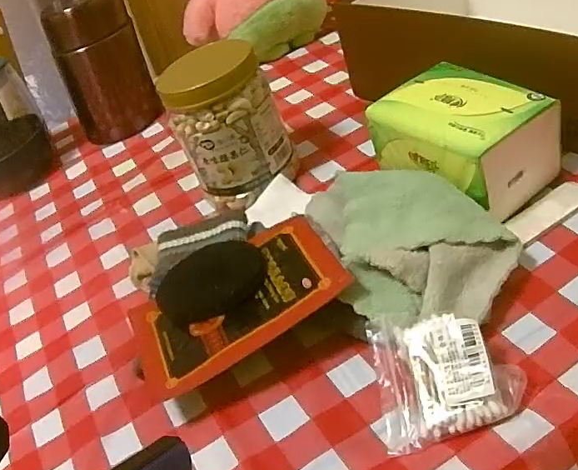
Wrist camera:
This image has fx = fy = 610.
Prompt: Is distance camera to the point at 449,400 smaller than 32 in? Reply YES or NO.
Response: YES

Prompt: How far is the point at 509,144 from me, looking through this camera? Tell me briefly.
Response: Looks like 17.0 in.

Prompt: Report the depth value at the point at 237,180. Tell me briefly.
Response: Around 22.5 in.

